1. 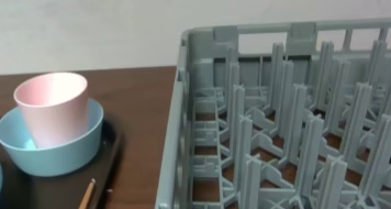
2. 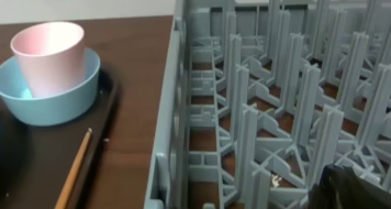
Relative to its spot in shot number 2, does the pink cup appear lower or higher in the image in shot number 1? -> lower
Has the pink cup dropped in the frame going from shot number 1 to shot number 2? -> no
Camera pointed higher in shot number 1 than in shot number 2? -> yes
